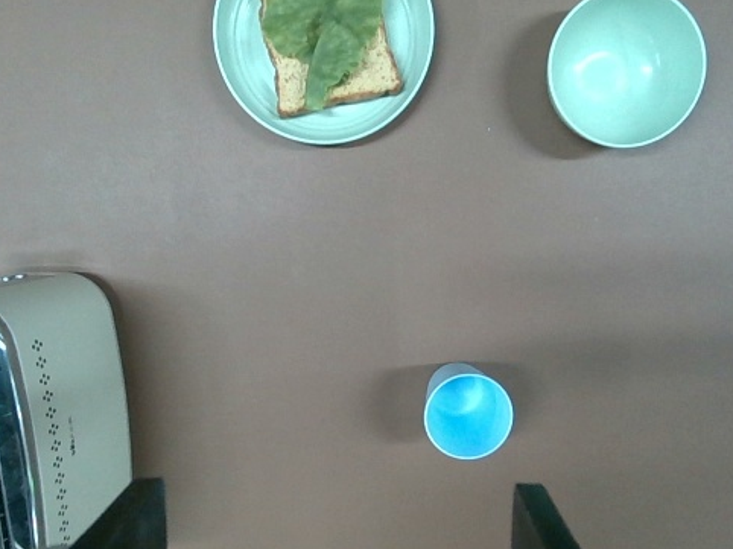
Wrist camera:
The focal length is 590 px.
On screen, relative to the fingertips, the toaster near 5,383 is higher.
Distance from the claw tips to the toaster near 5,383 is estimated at 353 mm.
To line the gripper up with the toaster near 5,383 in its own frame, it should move 252 mm to the left and 24 mm down.
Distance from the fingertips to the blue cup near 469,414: 441 mm.
